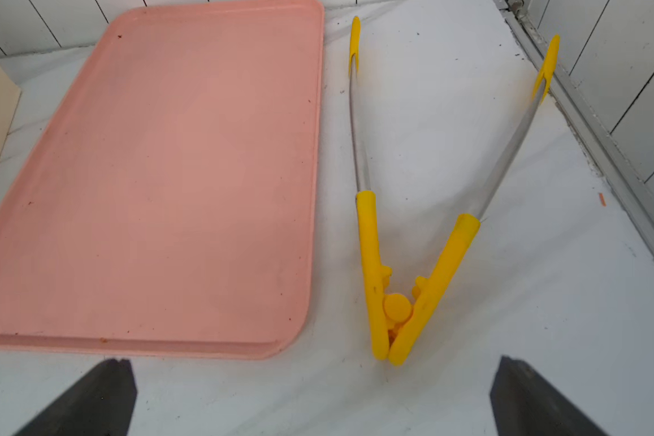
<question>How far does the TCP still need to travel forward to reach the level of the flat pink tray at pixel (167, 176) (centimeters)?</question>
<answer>22.7</answer>
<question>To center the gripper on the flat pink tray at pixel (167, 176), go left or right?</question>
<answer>left</answer>
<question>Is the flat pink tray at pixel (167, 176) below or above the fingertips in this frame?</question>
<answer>above</answer>
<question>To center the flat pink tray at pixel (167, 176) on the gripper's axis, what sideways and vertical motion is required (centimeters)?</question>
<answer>left 12.9; down 6.8</answer>
